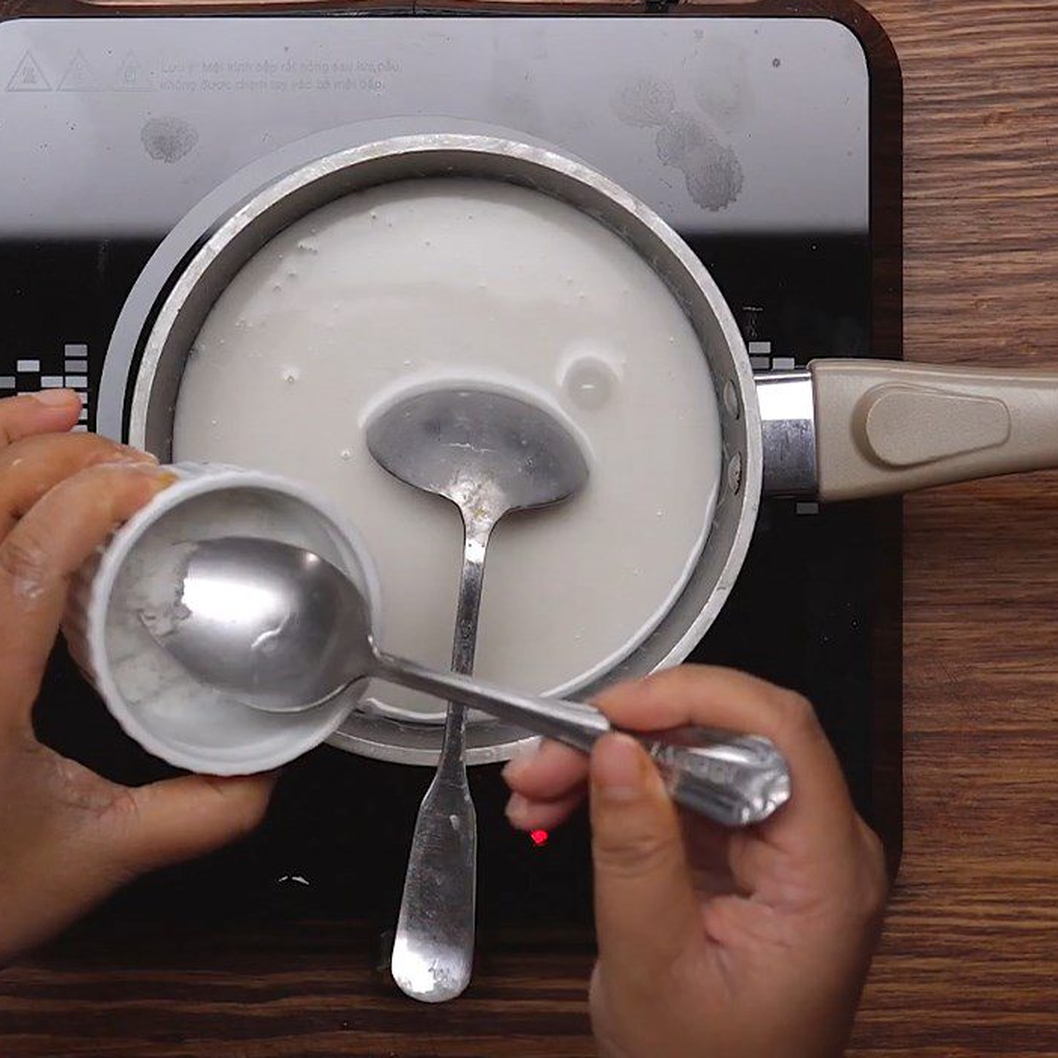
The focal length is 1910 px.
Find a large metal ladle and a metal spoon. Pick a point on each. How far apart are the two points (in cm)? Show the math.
Large metal ladle: at (481, 489), depth ≈ 53.9 cm
Metal spoon: at (329, 647), depth ≈ 48.4 cm
Offset in the image plane ≈ 5.5 cm
Depth offset = 53.9 - 48.4 = 5.5 cm
Total distance = √(offset in the image plane² + depth offset²) = √(5.5² + 5.5²) = 7.8 cm
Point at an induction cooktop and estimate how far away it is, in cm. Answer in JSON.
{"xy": [339, 76], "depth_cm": 56.5}
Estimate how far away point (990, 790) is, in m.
0.57
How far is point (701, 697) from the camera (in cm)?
47.3
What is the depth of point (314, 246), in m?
0.56
